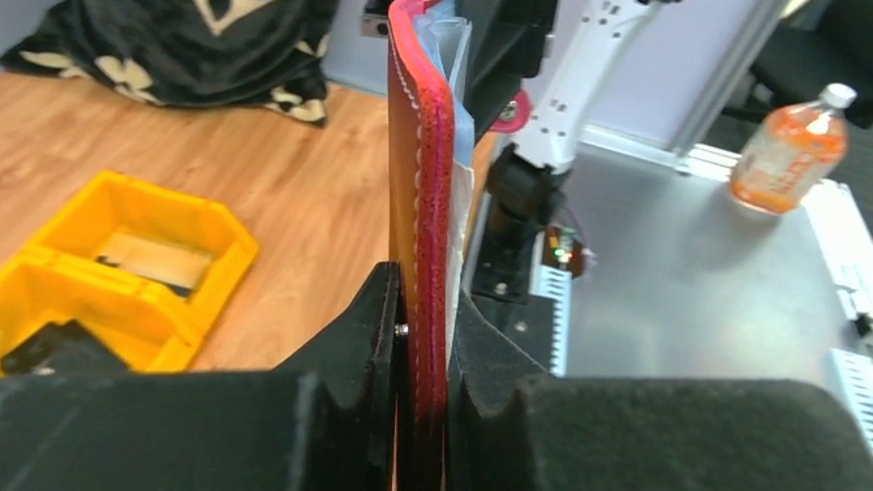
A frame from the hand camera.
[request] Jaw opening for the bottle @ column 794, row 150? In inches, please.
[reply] 4.4 inches
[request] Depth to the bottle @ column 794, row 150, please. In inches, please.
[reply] 30.2 inches
